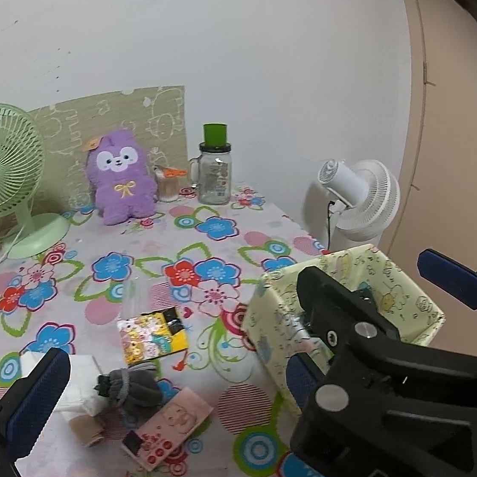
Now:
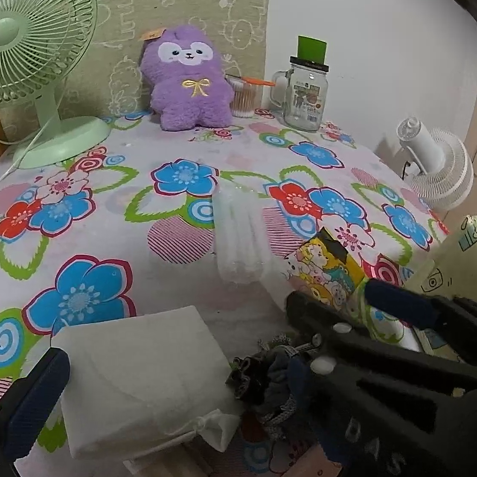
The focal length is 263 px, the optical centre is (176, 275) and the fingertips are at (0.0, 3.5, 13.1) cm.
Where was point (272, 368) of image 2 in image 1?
[111, 379]
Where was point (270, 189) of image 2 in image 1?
[166, 269]
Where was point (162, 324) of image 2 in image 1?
[76, 360]
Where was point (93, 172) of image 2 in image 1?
[57, 265]
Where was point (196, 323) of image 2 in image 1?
[89, 360]
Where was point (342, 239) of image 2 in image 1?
[208, 298]
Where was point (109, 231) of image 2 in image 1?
[65, 307]
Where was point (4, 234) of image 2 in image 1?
[4, 309]
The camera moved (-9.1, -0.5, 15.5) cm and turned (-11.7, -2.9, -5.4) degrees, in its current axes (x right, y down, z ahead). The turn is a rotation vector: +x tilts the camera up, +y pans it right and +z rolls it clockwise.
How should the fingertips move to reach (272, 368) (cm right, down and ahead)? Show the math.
Same point in image 1: (111, 379)
Lens distortion: too large to triangulate
Depth ≈ 11.3 cm
Right of the camera ≈ 4.5 cm
Down from the camera ≈ 4.4 cm
From the fingertips = (right, down, depth) - fingertips = (4.5, 4.4, 11.3) - (0.0, 3.5, 13.1) = (4.5, 0.9, -1.8) cm
Between the fingers? maybe
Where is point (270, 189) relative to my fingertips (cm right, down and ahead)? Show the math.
Same point in image 1: (166, 269)
Lens distortion: too large to triangulate
Depth ≈ 26.0 cm
Right of the camera ≈ 10.1 cm
Down from the camera ≈ -9.3 cm
From the fingertips = (right, down, depth) - fingertips = (10.1, -9.3, 26.0) - (0.0, 3.5, 13.1) = (10.1, -12.8, 12.9) cm
Between the fingers? no
